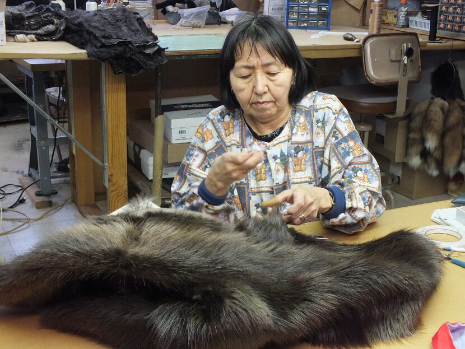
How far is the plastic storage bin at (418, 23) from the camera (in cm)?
382.6
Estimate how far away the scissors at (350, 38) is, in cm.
324.6
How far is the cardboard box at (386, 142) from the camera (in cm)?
357.4
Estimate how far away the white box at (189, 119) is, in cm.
305.3
